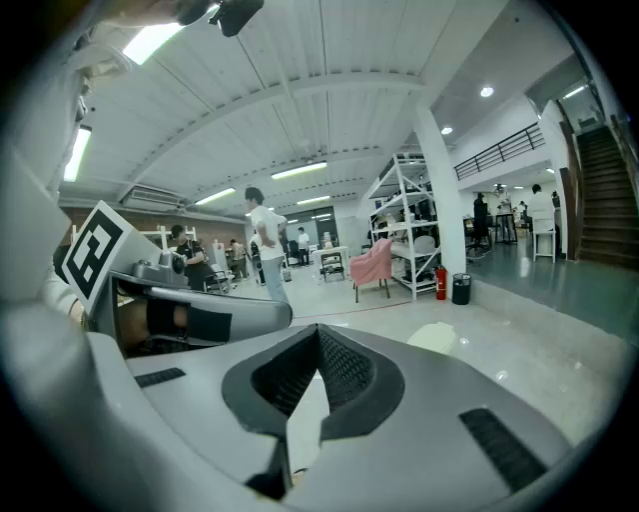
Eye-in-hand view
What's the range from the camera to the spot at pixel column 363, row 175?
Around 4.24 m.
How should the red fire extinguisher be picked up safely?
Hold it upright with a firm grip and avoid squeezing the trigger lever at the top.
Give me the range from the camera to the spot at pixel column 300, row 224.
Around 4.99 m.
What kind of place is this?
A large indoor workshop or office space
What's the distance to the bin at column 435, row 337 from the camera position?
Around 0.63 m.
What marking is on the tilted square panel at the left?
A black and white fiducial marker pattern
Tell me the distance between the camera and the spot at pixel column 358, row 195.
Around 4.81 m.
